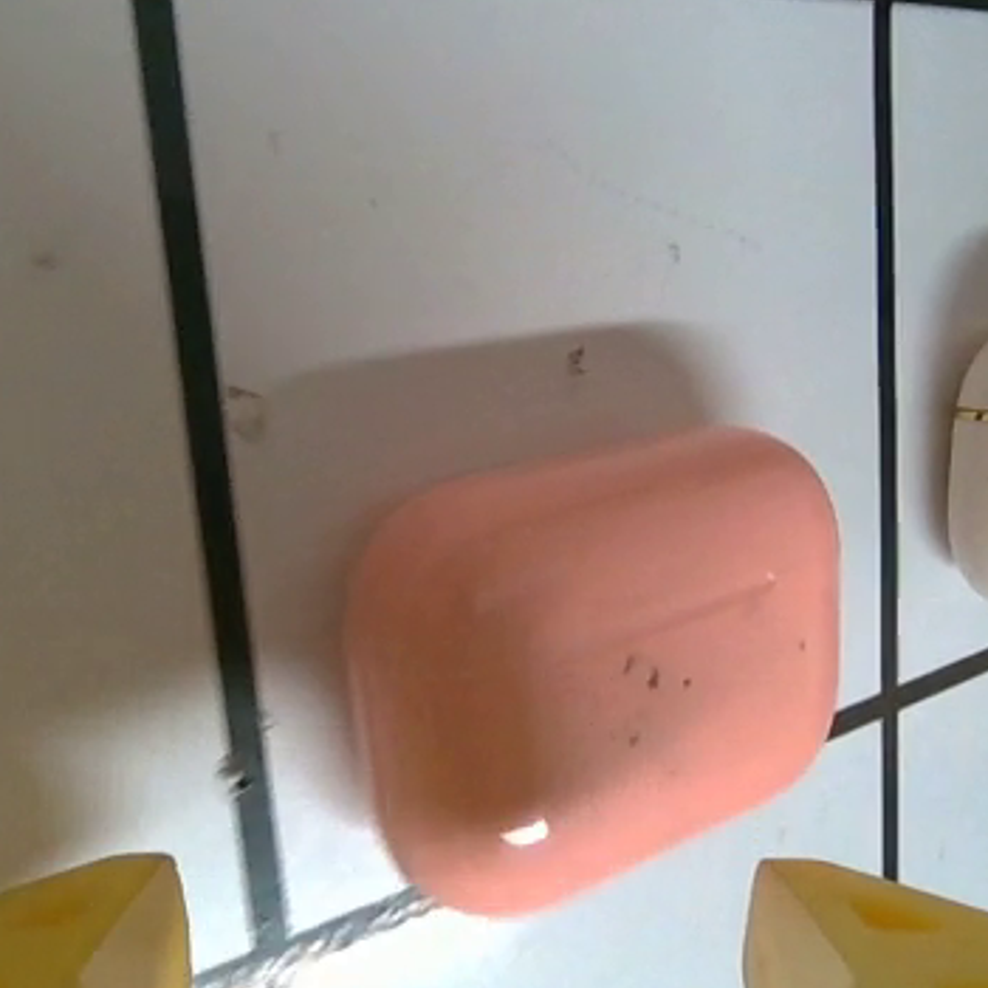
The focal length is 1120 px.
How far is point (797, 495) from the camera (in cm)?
11.9
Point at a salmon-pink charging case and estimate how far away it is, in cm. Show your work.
Pixel: (597, 639)
Endpoints: (562, 460), (644, 856)
Span in pixels = sqrt((644 - 562)^2 + (856 - 460)^2) = 404 px
Physical span ≈ 4.1 cm
Depth = focal length * physical span / span in pixels = 1120 * 4.1 / 404 = 11.4 cm
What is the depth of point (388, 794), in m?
0.107
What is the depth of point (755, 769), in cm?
12.0
